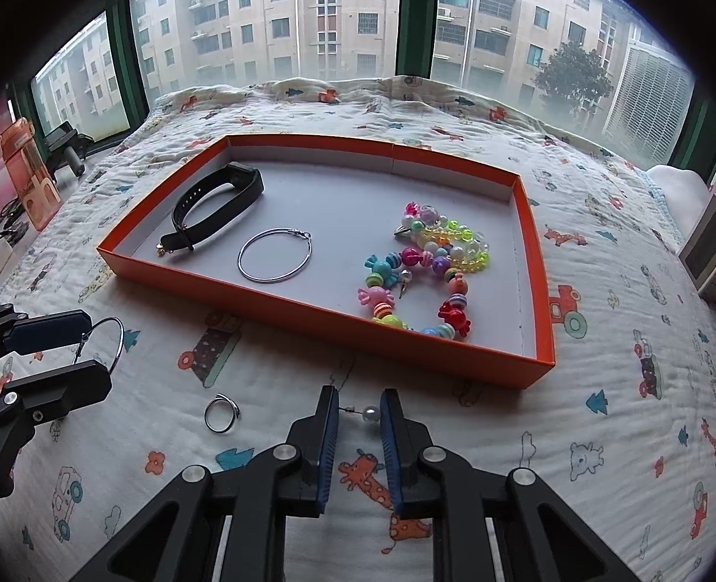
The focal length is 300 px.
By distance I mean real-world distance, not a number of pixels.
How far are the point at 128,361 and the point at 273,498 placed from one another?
14.2cm

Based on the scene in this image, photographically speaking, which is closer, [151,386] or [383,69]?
[151,386]

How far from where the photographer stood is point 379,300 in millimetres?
157

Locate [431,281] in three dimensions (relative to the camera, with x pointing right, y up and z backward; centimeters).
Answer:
(4.4, 0.6, -17.7)

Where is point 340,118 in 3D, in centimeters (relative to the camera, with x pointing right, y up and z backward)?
(-2.4, 23.8, -36.3)

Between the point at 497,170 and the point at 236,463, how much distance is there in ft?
0.925

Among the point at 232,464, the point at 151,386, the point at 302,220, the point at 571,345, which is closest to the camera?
the point at 232,464

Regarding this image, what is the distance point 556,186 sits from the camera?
277mm

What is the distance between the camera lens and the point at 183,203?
0.714 feet

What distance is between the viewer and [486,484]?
64 millimetres

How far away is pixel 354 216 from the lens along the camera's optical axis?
21.7 cm

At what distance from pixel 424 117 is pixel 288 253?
12.56 inches

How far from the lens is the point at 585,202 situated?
26.4cm

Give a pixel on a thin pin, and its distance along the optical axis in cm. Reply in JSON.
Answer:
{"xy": [367, 412], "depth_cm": 12.1}

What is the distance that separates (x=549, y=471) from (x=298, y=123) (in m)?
0.437

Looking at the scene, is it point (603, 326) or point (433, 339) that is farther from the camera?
point (603, 326)

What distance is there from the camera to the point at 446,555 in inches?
1.59

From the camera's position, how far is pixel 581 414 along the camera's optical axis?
4.71 inches
